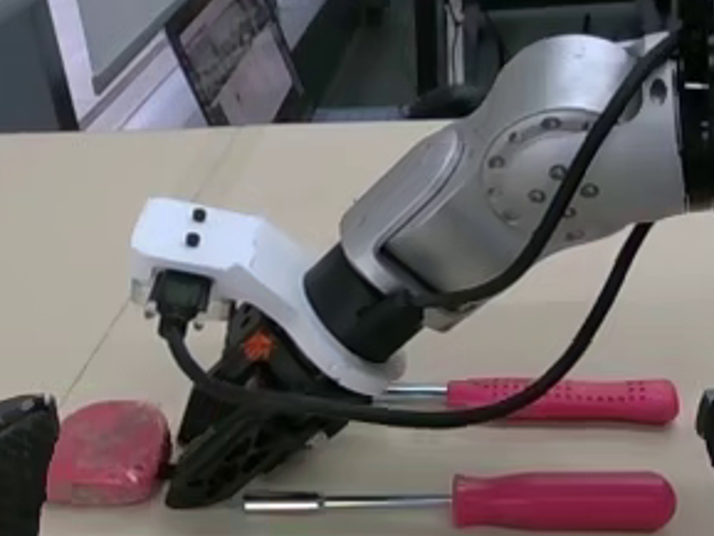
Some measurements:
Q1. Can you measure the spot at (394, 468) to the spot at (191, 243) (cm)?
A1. 13.1 cm

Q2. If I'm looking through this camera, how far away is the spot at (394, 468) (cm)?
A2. 41.1 cm

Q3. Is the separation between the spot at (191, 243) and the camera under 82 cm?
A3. yes

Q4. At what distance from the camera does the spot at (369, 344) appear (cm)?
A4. 38.3 cm

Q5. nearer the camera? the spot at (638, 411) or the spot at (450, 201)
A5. the spot at (450, 201)

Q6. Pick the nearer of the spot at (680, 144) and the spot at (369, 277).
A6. the spot at (680, 144)

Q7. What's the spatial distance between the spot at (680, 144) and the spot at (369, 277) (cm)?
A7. 12.0 cm

